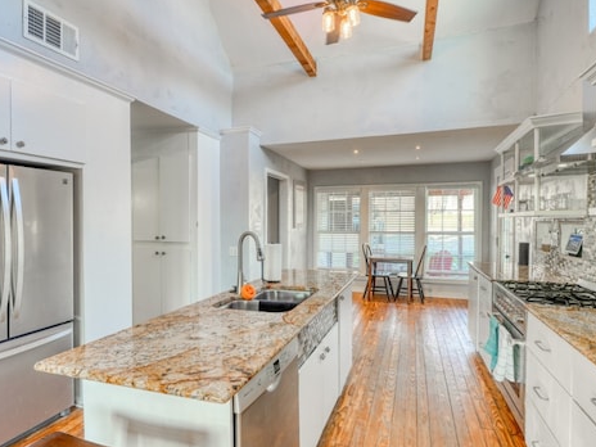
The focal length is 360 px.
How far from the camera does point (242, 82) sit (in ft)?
16.0

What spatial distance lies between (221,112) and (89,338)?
3.13 meters

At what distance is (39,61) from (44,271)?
1.32m

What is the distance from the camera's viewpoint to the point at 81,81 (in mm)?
2541

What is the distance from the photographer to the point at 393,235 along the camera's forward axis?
22.6ft

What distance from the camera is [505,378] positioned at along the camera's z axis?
241cm

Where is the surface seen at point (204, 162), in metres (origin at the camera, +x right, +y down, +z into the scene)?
(-1.11, -0.72, 4.24)

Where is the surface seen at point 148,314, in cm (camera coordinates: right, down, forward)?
(-177, 107, 419)

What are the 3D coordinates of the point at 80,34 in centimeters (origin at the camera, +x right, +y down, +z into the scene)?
(-158, -137, 259)

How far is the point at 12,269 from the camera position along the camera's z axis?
2.06 m

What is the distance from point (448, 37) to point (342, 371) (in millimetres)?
3768

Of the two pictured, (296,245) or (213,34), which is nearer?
(213,34)

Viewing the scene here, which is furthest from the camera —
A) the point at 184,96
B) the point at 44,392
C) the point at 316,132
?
the point at 316,132

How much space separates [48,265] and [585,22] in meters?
4.29

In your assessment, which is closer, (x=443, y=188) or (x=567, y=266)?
(x=567, y=266)

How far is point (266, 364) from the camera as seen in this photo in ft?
4.04

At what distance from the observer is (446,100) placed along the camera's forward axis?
4129 millimetres

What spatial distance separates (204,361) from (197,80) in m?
3.67

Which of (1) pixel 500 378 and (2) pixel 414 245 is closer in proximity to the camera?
(1) pixel 500 378

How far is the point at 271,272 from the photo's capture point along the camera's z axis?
104 inches

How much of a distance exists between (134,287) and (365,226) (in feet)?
14.3

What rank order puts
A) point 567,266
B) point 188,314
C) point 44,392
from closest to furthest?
point 188,314, point 44,392, point 567,266

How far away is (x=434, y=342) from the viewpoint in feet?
13.4
